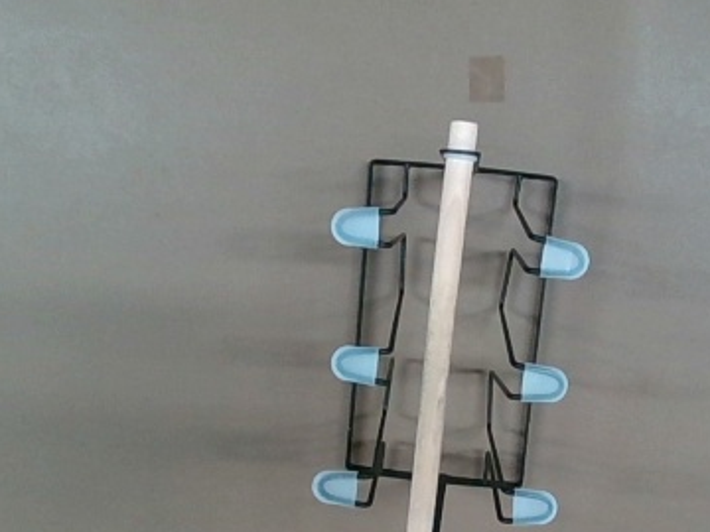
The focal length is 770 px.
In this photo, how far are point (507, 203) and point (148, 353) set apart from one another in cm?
28.6

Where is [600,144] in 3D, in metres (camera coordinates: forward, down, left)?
(0.522, -0.083, -0.169)

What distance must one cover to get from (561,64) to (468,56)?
63 mm

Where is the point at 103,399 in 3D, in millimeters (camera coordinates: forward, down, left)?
(594, 102, 189)

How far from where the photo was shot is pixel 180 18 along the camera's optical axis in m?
0.562

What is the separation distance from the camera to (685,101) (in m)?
0.510

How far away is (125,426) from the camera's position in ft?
1.944

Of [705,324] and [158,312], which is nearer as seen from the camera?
[705,324]

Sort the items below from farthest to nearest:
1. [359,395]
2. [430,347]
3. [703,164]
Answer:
[359,395]
[703,164]
[430,347]

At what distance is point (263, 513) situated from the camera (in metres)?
0.581

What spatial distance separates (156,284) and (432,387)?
27.2 cm

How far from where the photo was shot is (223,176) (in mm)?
566

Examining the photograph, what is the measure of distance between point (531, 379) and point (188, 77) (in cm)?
32.8

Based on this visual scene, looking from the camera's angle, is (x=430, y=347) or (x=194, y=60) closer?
(x=430, y=347)

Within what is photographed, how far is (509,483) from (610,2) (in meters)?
0.343

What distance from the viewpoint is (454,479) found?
0.529 meters

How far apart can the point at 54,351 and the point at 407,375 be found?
26.6cm

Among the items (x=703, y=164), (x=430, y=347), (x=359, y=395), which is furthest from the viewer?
(x=359, y=395)

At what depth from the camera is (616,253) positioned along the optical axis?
1.722 ft

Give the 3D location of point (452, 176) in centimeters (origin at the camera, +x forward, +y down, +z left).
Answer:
(36.5, -4.2, -4.7)

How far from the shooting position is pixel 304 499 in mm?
574

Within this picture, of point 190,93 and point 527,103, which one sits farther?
point 190,93

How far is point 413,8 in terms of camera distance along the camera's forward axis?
536 millimetres
